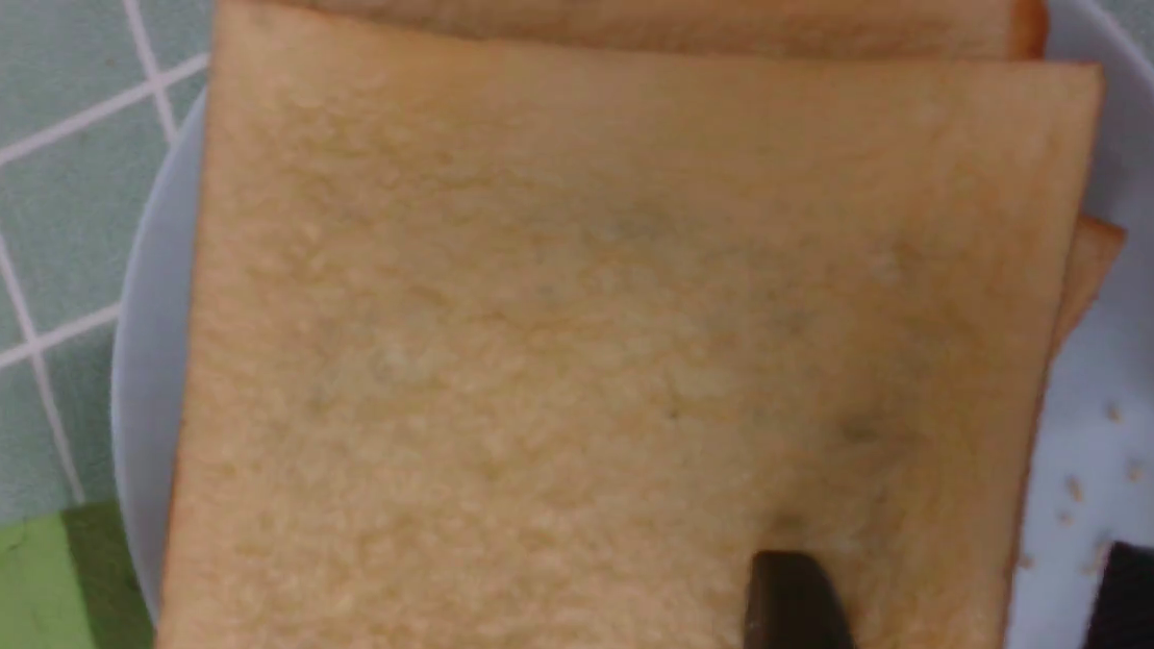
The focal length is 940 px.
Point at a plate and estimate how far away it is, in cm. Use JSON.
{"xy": [1151, 344], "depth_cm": 13.9}
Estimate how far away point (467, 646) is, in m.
0.115
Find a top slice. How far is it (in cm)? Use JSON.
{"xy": [599, 366], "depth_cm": 11.1}
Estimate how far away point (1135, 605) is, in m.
0.105
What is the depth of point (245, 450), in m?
0.118
